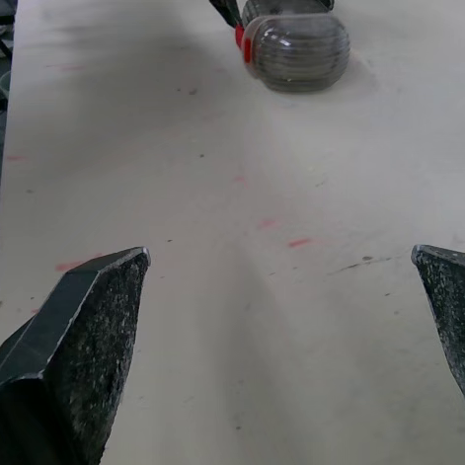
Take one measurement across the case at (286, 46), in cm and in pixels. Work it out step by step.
Actual span ≈ 7.8 cm
Edges: (239, 46), (349, 46)
Span in pixels = 349 − 239 = 110 px
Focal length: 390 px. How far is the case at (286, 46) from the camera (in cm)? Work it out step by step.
Distance = focal length × actual span / span in pixels = 390 × 7.8 / 110 = 27.7 cm
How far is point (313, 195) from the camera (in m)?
0.202
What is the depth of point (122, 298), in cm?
8.3
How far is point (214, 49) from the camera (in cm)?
32.5
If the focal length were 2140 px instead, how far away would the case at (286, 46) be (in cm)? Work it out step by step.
Distance = focal length × actual span / span in pixels = 2140 × 7.8 / 110 = 151.7 cm
